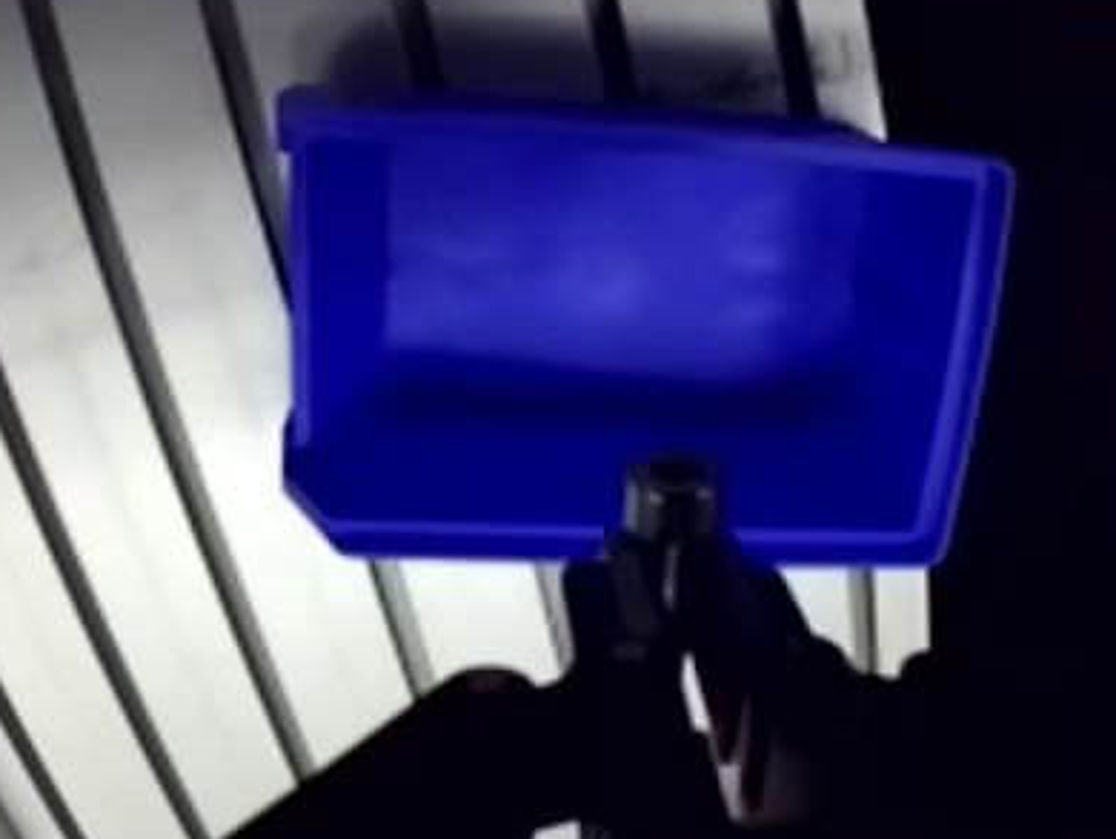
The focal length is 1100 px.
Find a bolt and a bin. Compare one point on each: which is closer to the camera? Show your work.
Bolt: at (673, 496), depth ≈ 16.8 cm
Bin: at (467, 473), depth ≈ 28.0 cm
Comparison: 16.8 < 28.0
Closer to the camera: bolt
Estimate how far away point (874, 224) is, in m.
0.288
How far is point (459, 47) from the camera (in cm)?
28.0
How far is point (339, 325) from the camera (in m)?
0.285
